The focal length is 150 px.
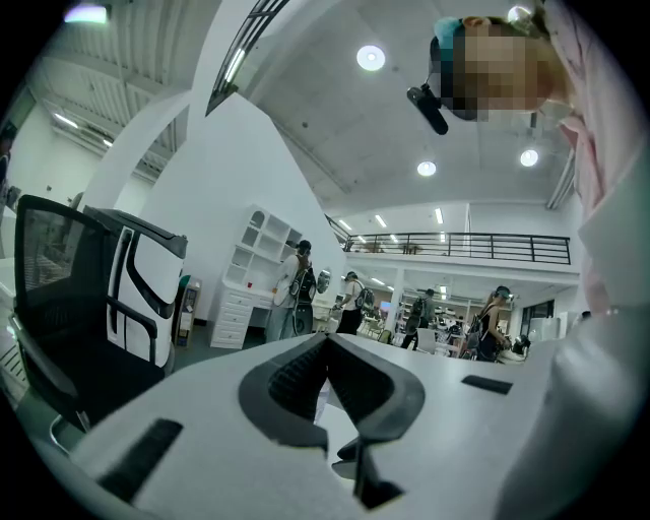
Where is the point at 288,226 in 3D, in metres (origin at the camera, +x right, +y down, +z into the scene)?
(-0.576, -0.516, 2.426)

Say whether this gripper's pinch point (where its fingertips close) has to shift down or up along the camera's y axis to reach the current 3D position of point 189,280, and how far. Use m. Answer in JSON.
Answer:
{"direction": "down", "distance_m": 0.187}

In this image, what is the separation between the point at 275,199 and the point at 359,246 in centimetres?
461.4

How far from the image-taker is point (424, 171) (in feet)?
11.960

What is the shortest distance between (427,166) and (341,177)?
3.659 m

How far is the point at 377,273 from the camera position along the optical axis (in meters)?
5.504

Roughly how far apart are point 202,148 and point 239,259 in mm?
1673

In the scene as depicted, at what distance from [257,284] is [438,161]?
645.0cm

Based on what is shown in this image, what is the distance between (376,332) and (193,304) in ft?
16.442

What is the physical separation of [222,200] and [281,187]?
3.313 feet

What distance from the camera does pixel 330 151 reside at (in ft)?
17.413

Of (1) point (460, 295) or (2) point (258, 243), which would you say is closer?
(2) point (258, 243)

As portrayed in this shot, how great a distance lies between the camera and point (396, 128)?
143.63 inches

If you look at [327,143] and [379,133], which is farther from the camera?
[327,143]

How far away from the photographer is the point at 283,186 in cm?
246.9

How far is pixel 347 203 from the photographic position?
671.8 centimetres

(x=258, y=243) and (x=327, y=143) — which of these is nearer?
(x=258, y=243)

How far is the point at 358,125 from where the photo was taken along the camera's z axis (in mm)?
4004

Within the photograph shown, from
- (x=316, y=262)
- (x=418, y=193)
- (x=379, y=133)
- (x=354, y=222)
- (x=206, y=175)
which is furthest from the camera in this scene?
(x=354, y=222)

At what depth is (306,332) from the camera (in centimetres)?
180.9

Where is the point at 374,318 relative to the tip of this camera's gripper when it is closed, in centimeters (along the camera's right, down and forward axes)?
(174.1, 205.0, 491.0)

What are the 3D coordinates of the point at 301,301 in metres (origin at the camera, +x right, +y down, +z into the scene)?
(-0.280, 0.514, 1.792)

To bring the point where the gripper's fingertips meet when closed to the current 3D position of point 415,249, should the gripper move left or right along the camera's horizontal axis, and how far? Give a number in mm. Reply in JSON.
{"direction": "right", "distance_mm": 3157}

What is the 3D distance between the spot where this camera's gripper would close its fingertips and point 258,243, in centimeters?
220.0

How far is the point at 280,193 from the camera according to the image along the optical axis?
2.434 m

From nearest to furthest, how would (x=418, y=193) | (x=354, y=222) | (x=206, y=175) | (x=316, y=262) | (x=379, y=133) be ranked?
1. (x=206, y=175)
2. (x=316, y=262)
3. (x=379, y=133)
4. (x=418, y=193)
5. (x=354, y=222)

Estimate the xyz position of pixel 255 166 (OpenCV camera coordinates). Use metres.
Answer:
(-1.084, -1.460, 2.075)
